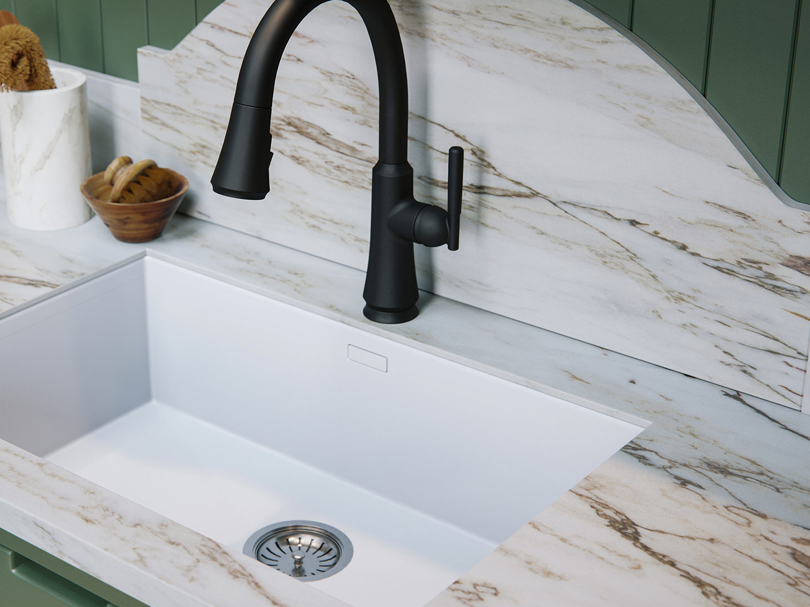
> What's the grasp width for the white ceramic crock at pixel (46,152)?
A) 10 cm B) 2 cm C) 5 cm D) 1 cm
A)
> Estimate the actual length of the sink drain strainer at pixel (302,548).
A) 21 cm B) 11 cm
B)
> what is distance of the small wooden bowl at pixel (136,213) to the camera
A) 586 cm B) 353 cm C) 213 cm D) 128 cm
C)
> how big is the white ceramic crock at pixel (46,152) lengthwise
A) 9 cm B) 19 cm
B)
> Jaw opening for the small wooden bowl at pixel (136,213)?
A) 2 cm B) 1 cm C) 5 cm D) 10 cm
D)
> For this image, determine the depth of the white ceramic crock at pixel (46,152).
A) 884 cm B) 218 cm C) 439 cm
B)
